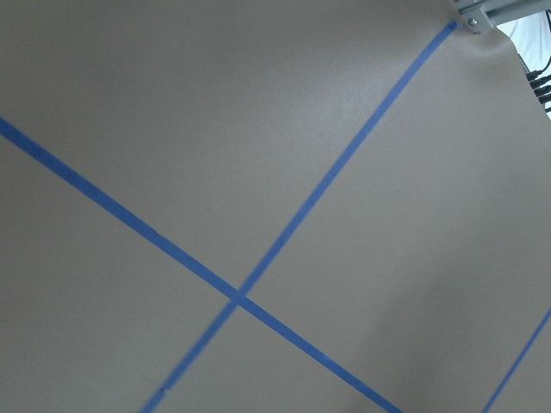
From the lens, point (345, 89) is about 0.383 m away.
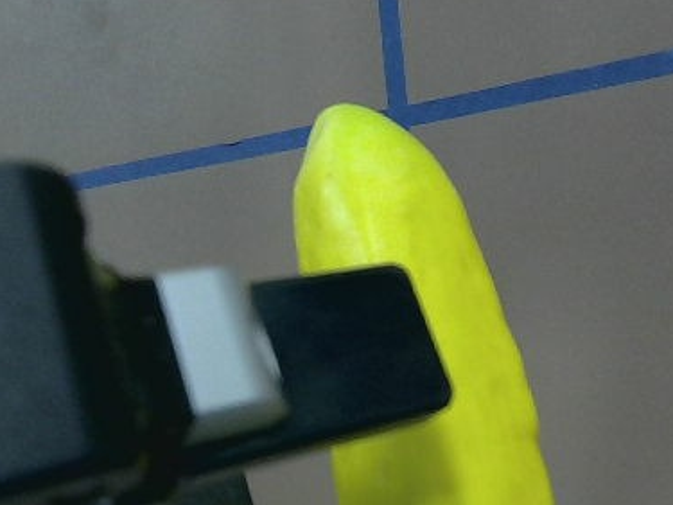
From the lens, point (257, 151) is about 0.429 m away.
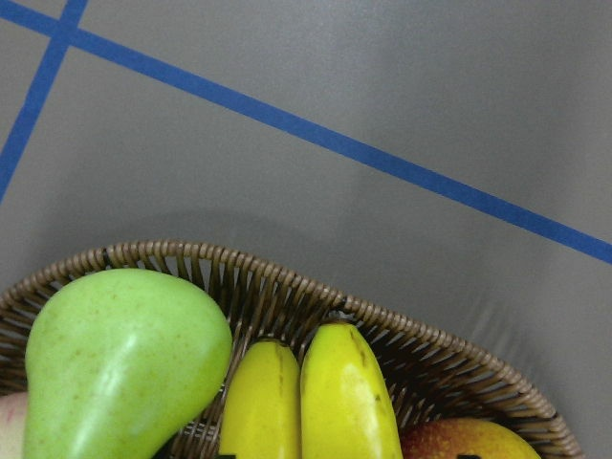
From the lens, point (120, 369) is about 0.154 m away.
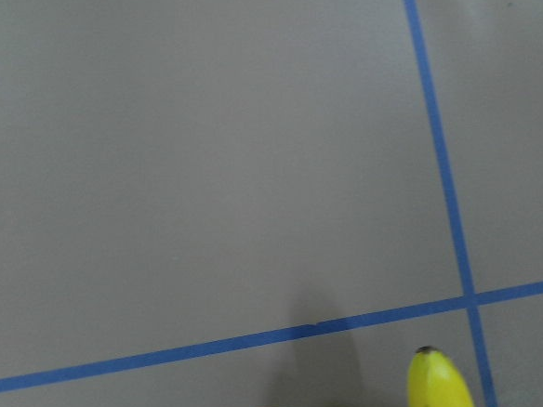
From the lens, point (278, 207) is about 0.359 m away.
